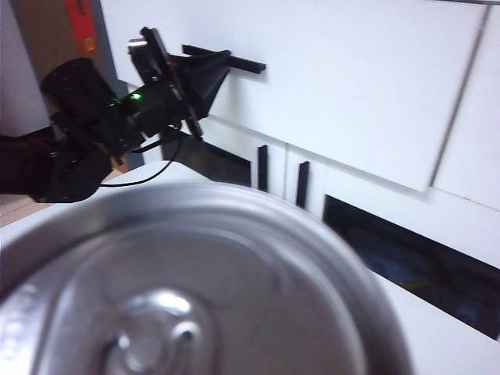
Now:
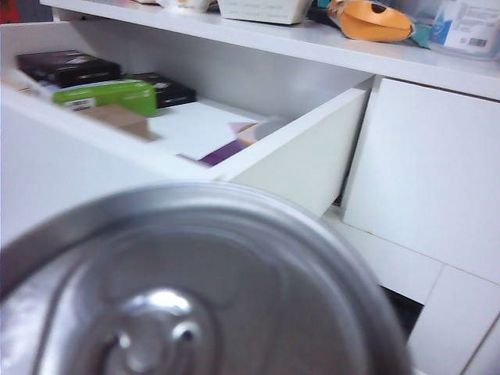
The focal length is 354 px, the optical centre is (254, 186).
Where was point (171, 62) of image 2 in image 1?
hidden
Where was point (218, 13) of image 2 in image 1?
out of view
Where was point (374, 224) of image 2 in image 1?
[477, 190]
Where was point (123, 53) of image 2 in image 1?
hidden
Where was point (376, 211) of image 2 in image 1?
[481, 174]
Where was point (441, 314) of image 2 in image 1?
out of view
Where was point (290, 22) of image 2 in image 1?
out of view
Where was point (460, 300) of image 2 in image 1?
out of view
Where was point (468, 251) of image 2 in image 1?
out of view
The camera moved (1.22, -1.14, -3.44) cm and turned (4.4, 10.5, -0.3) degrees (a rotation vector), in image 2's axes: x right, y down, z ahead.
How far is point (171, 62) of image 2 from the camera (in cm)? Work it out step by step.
Same point in image 1: hidden, so can't triangulate
Depth ≈ 67.0 cm
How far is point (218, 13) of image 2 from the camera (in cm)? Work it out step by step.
Same point in image 1: out of view, so can't triangulate
Depth ≈ 58.4 cm
